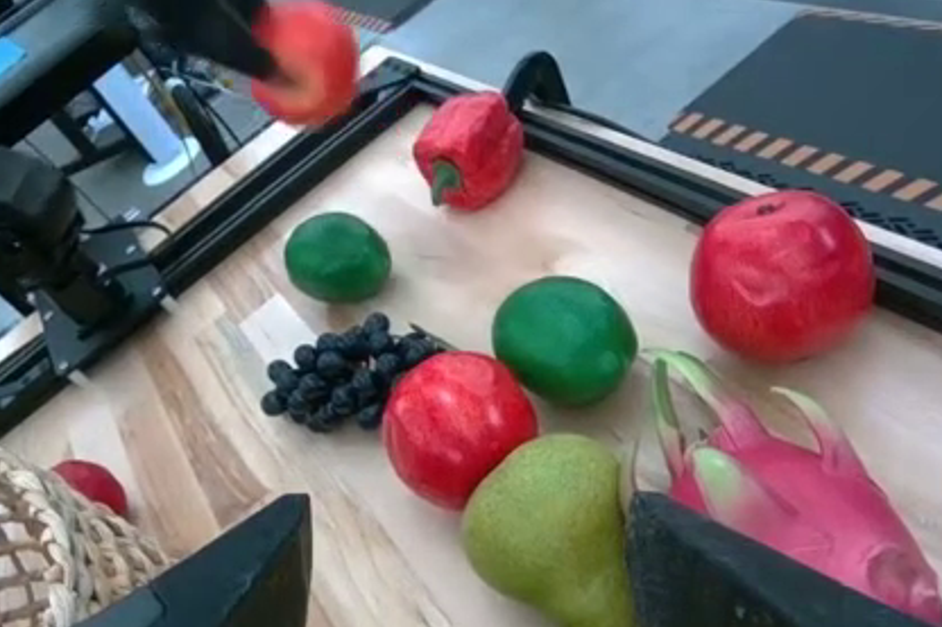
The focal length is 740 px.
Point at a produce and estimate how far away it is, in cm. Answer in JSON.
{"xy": [544, 508], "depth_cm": 31.6}
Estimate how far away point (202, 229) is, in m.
0.721
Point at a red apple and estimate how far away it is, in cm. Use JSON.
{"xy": [782, 284], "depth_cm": 33.2}
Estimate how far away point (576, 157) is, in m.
0.538
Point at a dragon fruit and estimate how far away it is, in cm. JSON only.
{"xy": [786, 494], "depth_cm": 25.1}
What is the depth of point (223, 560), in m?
0.082
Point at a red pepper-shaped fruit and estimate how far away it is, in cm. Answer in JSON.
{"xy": [469, 143], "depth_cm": 53.1}
